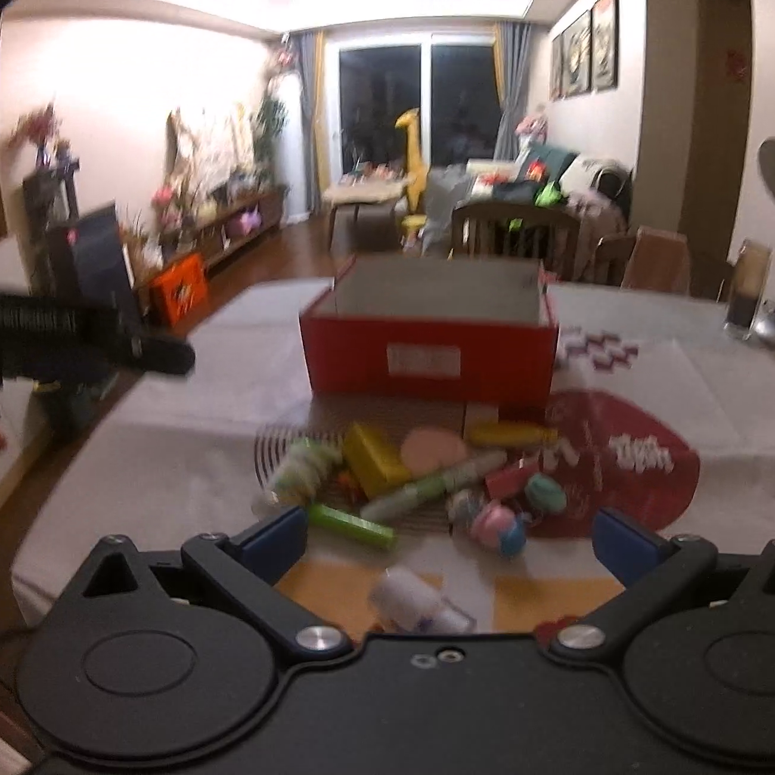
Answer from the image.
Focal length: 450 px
Q: For the small bottle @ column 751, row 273 to end up at the box @ column 466, row 329, does it shift right or left?
A: left
Q: Is the box @ column 466, row 329 skinnier than 10 centimeters? Write 1 for yes and 0 for no.
A: 0
